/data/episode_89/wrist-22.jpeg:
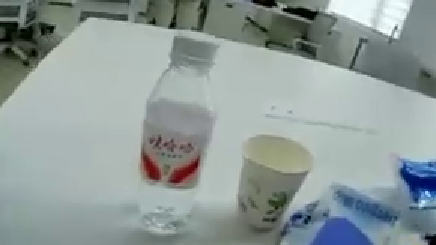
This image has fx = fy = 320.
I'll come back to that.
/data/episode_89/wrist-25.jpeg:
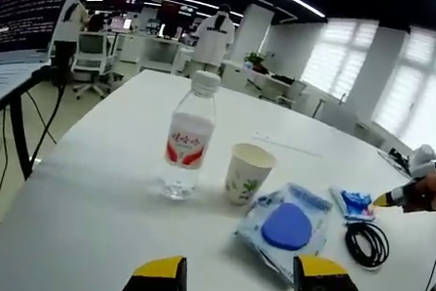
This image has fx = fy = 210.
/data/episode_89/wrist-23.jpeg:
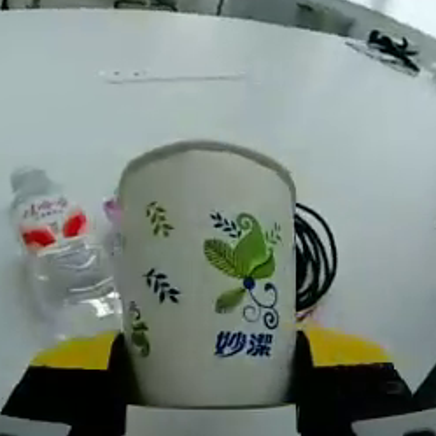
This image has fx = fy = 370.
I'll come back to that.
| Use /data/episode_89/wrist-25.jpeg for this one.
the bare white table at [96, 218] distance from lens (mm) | 206 |
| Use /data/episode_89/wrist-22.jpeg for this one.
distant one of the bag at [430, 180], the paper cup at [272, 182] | bag |
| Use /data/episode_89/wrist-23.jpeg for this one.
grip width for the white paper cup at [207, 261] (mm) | 58 |
